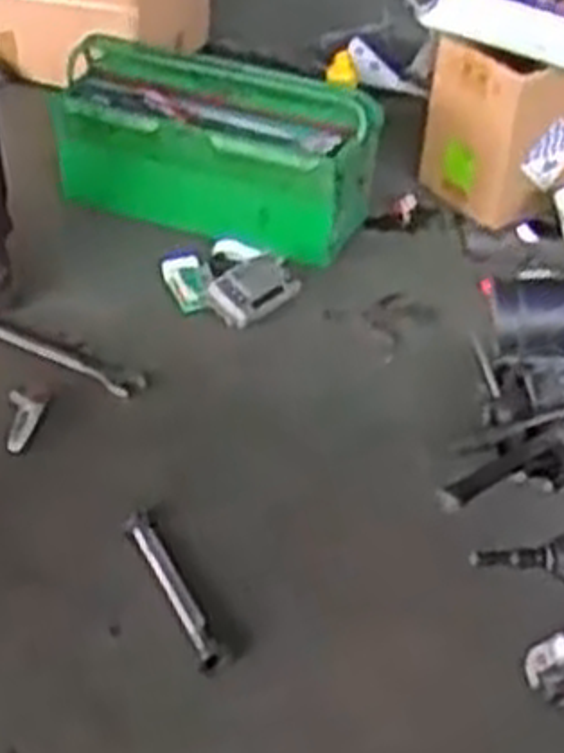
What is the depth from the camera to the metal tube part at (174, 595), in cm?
182.1
